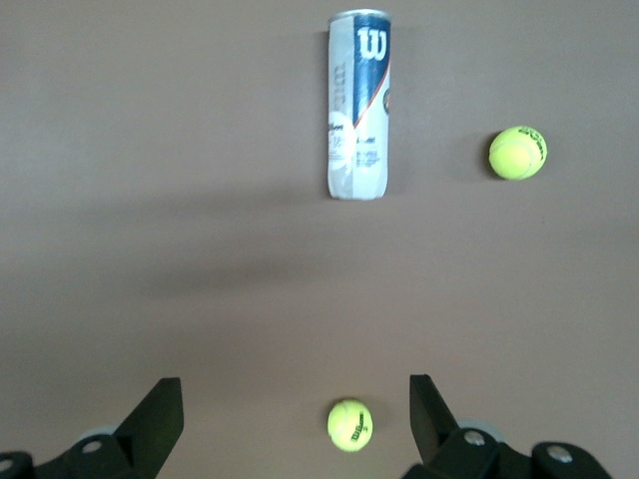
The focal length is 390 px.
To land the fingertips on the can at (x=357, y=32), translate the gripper 5 cm to the right, 26 cm up and 30 cm forward.
